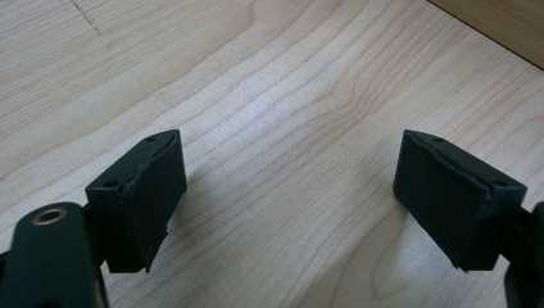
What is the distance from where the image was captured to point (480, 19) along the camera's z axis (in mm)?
131

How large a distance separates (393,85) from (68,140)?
13.5 cm

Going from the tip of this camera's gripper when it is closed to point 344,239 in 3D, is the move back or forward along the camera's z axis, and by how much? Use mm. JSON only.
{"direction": "back", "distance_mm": 18}

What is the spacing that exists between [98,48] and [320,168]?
0.376 feet

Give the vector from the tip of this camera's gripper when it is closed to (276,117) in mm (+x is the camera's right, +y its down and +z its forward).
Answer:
(-8, -17, 2)

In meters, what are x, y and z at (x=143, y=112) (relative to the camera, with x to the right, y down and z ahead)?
(-0.053, -0.017, 0.114)

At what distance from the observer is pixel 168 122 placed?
0.11m

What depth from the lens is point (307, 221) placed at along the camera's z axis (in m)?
0.10

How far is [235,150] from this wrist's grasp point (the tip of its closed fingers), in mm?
25

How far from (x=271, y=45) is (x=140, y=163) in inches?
3.42

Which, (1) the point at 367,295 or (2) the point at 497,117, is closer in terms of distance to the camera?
(1) the point at 367,295

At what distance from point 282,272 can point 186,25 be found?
4.70 inches

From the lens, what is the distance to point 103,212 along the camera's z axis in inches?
2.38

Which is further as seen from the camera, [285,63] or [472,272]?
[285,63]

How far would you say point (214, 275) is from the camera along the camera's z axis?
0.291ft

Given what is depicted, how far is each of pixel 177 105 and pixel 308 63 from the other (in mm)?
60

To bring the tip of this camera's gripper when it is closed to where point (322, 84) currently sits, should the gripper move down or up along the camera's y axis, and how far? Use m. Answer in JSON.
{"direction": "up", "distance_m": 0.032}

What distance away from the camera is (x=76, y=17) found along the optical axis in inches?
5.34

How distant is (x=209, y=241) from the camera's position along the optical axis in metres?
0.09

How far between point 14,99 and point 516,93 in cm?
21.4

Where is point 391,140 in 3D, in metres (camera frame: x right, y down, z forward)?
(0.047, -0.005, 0.110)

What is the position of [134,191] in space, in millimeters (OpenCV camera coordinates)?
(-31, 8, 62)

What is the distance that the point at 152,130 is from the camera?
0.361ft

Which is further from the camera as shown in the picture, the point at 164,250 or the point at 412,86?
the point at 412,86

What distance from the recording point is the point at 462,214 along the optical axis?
0.06m
